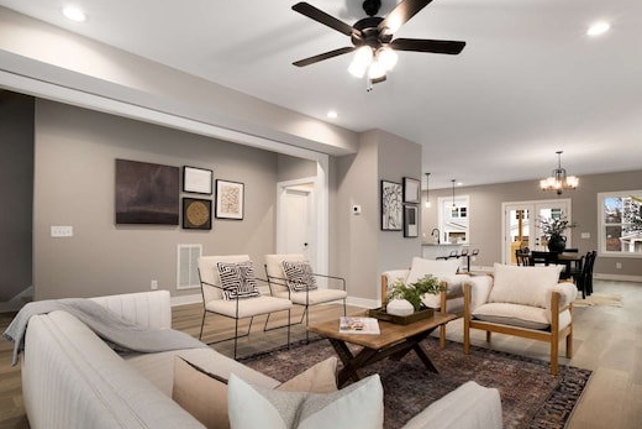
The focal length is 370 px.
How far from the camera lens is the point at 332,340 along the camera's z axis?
8.50 ft

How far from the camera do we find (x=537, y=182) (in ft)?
33.2

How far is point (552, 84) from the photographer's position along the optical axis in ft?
12.7

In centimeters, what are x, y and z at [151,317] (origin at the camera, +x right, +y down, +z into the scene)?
(-119, 72, 257)

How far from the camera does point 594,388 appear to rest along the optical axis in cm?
267

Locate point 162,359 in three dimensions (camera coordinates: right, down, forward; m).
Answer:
(-0.87, 0.79, 2.00)

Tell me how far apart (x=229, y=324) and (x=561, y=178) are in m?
6.90

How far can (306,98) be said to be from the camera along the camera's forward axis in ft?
14.0

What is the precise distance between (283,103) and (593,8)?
9.72 ft

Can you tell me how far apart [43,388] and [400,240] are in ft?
16.7

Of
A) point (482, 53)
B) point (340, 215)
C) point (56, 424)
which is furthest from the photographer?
point (340, 215)

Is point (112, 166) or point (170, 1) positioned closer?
point (170, 1)

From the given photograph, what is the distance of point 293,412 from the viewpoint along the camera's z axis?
87 centimetres

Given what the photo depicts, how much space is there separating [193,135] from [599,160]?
309 inches

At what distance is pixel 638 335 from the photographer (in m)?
4.00

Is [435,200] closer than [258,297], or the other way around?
[258,297]

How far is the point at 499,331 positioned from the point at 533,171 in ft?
23.1

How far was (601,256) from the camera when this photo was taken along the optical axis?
908 centimetres

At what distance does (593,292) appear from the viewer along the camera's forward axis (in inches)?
275

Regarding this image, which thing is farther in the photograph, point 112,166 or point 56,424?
point 112,166

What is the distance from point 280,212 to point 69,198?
325 centimetres

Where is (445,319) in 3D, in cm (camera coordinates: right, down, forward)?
(100, 84, 298)

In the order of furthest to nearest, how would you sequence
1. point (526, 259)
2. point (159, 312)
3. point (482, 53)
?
1. point (526, 259)
2. point (482, 53)
3. point (159, 312)
